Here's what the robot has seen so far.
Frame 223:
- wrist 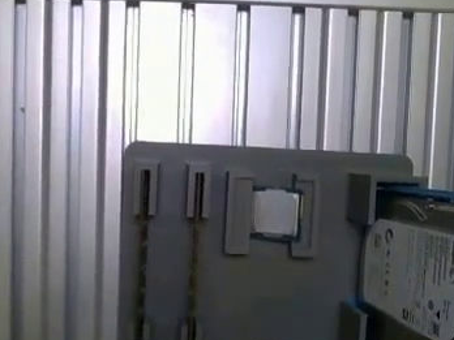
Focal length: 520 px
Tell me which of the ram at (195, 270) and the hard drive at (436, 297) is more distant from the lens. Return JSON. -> {"result": "ram"}
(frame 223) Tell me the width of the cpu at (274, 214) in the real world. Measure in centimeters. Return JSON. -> {"result_cm": 3.1}
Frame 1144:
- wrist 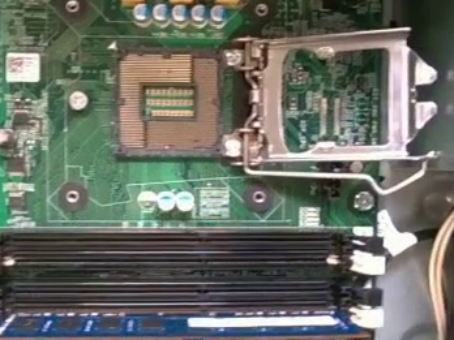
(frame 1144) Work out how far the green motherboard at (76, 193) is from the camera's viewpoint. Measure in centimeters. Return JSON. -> {"result_cm": 20.6}
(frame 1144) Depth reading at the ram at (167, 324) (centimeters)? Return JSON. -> {"result_cm": 18.9}
